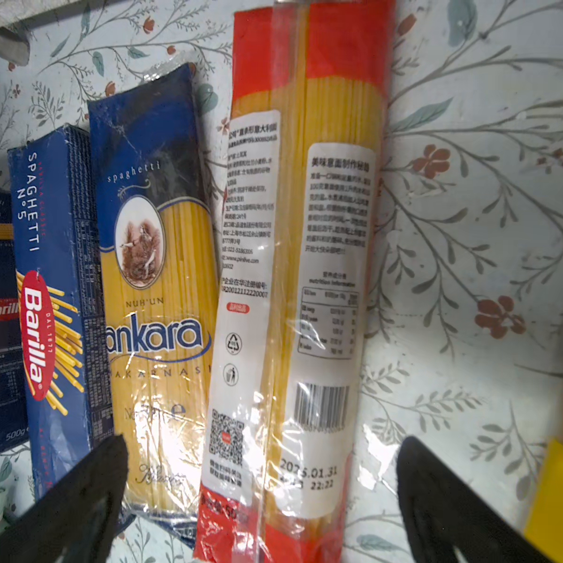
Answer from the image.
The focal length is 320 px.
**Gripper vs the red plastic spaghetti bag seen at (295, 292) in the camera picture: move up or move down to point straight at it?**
up

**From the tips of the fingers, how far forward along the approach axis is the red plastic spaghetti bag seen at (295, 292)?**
7.1 cm

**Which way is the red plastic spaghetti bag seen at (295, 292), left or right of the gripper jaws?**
right

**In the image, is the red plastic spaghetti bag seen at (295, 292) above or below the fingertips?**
above

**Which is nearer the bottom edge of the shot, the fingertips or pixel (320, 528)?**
pixel (320, 528)

